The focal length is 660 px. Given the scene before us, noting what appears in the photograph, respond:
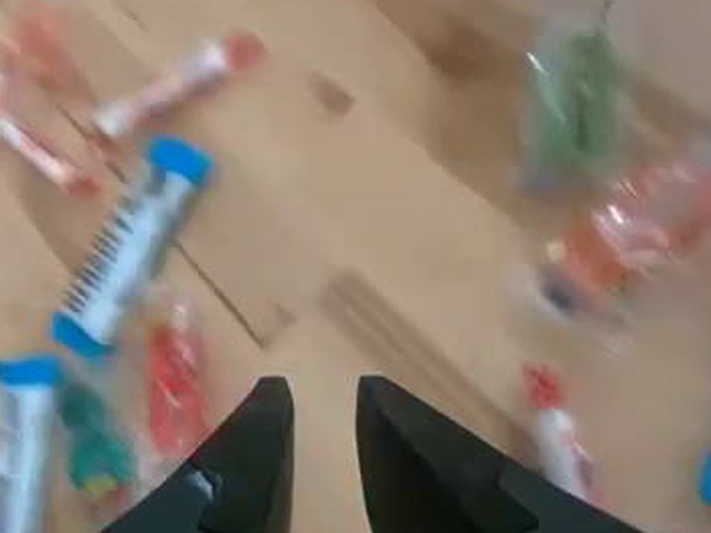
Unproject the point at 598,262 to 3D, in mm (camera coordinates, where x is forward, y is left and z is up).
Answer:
(198, -69, 1)

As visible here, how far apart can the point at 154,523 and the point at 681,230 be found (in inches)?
7.09

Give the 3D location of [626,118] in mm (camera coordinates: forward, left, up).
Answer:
(210, -80, 44)

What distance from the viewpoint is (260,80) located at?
0.868ft

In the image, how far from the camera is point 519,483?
0.072 metres

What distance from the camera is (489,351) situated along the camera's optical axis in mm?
204

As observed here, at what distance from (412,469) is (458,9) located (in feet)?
0.661

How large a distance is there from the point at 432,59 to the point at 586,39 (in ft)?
0.167

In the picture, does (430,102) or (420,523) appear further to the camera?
(430,102)

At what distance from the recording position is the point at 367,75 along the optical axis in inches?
9.75

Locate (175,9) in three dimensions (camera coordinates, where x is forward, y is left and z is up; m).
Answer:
(0.293, 0.081, 0.115)

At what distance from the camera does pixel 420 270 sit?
0.219 m

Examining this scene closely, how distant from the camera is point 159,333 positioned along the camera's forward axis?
0.795 feet

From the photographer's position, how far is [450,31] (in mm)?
241

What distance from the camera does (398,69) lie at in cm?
24.4

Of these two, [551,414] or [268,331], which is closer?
[551,414]

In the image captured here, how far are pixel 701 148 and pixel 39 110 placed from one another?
0.274 m

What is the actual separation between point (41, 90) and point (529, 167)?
233mm

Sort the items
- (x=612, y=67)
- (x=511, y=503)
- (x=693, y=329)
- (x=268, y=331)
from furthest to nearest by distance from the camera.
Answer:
(x=268, y=331) > (x=612, y=67) > (x=693, y=329) > (x=511, y=503)

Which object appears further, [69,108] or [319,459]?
[69,108]

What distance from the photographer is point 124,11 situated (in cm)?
30.5

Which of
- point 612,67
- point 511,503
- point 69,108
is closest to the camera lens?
point 511,503

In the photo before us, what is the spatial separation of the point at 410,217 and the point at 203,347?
87 millimetres
